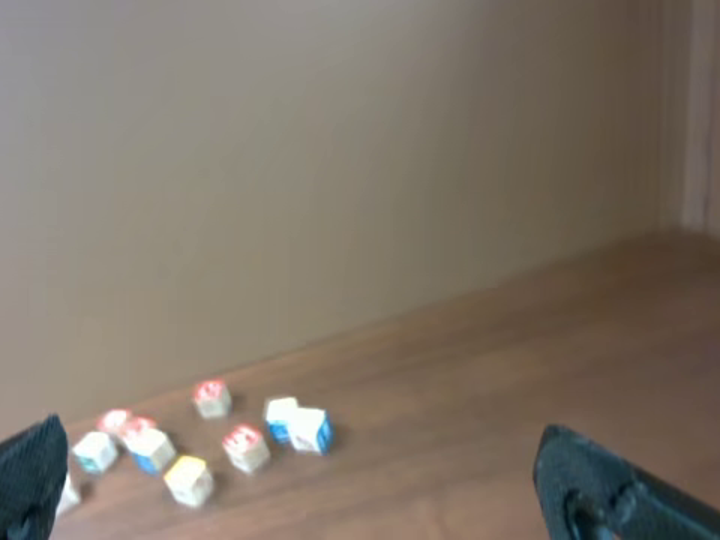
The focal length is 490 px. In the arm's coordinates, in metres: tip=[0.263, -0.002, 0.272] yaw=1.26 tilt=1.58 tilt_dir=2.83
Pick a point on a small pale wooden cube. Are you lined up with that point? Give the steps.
Small pale wooden cube: pixel (188, 479)
Spot straight below the gripper: below the picture
Error right in the picture ~ -0.189 m
Error up in the picture ~ 0.264 m
Picture right, in the arm's axes = (cos(yaw), sin(yaw)) = (cos(1.26), sin(1.26)) = (0.306, 0.952)
Picture up, in the arm's axes = (-sin(yaw), cos(yaw)) = (-0.952, 0.306)
Move = error right * picture right + error up * picture up = -0.189 * (0.306, 0.952) + 0.264 * (-0.952, 0.306) = (-0.309, -0.099) m
New position = tip + move = (0.263, -0.002) + (-0.309, -0.099) = (-0.046, -0.101) m
Length of the move = sqrt((-0.309)**2 + (-0.099)**2) = 0.324 m
Lined up (within 0.02 m)? 0.324 >= 0.02, so no
